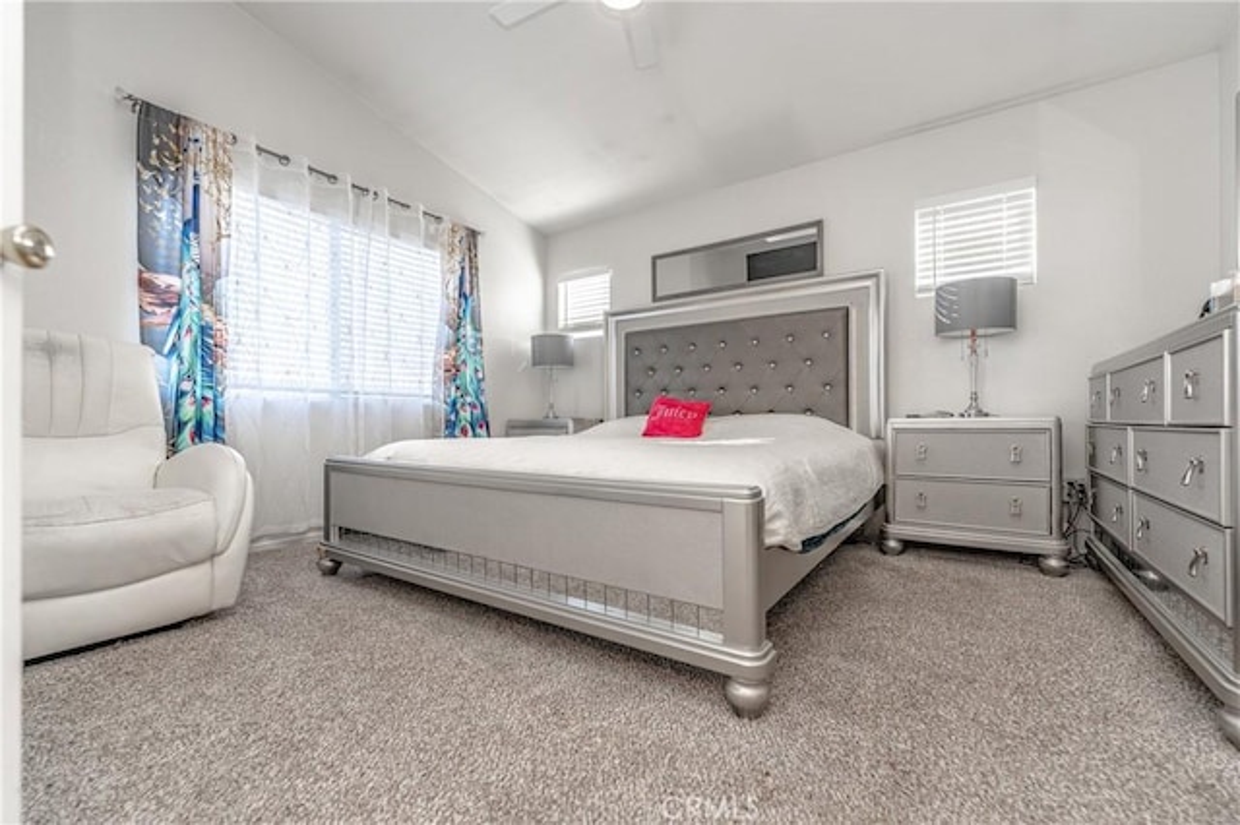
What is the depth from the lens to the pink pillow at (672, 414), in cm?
262.1
